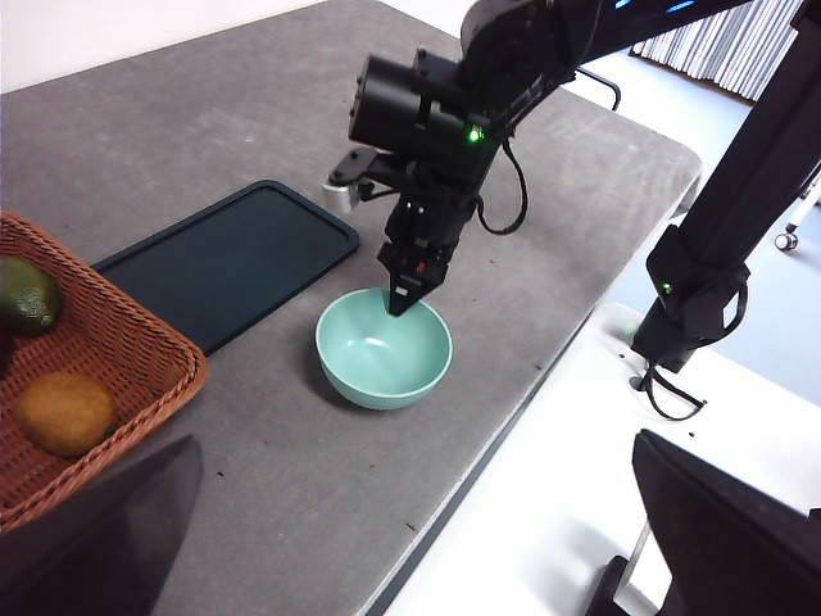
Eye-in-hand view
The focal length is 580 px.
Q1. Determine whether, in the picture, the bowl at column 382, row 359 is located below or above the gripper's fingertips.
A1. above

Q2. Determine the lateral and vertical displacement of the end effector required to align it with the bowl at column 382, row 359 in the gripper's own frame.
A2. left: 1.5 in, down: 6.9 in

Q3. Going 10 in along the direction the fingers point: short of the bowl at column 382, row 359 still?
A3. yep

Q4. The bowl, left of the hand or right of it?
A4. left

